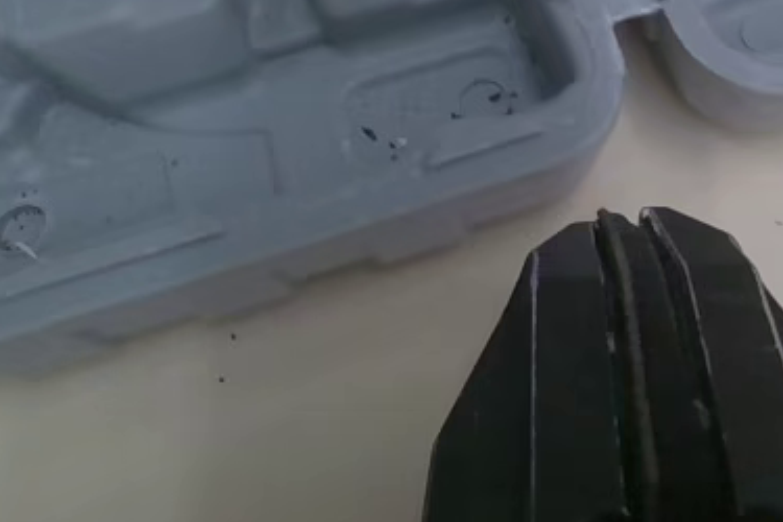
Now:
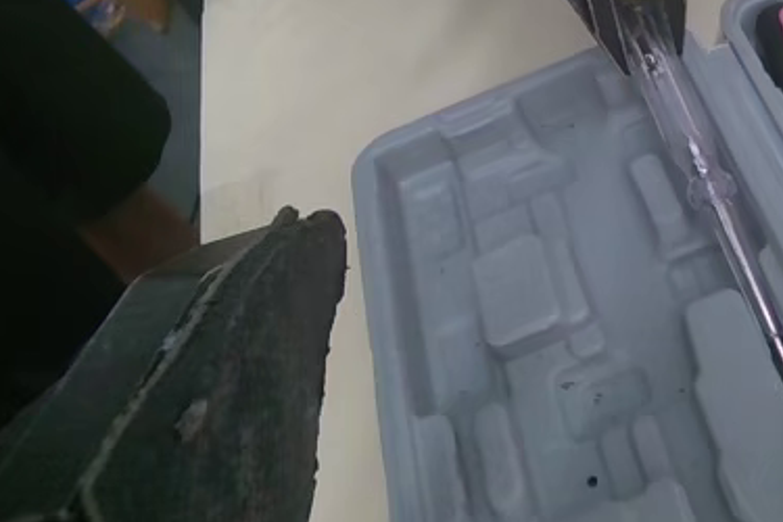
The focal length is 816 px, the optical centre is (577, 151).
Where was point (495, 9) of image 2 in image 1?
out of view
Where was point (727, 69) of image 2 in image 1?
out of view
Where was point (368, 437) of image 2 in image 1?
out of view
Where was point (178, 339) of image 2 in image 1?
on the gripper
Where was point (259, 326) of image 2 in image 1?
on the gripper
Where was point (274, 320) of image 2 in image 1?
on the gripper
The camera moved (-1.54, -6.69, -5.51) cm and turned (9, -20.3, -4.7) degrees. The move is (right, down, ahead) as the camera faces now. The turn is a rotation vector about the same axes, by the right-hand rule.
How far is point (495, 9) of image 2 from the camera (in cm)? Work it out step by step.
Match in image 1: out of view, so can't triangulate
Estimated depth ≈ 32.3 cm
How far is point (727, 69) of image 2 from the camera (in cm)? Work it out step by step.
Match in image 1: out of view, so can't triangulate
Estimated depth ≈ 24.4 cm
